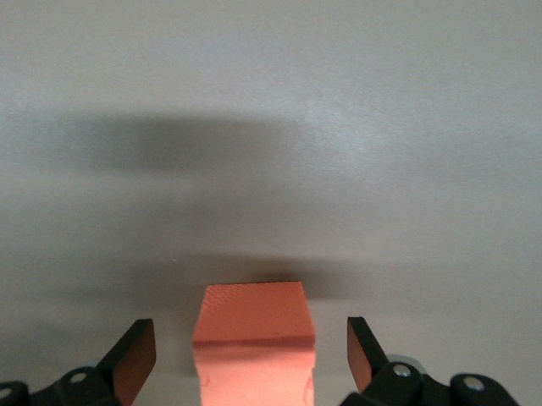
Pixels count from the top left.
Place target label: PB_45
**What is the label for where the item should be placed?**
PB_45

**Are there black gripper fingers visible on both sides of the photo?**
Yes, one on each side

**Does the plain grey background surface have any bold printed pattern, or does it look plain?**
Plain, with only soft shadows

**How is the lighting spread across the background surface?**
It is uneven, with soft dark shadows and a brighter patch toward the upper right.

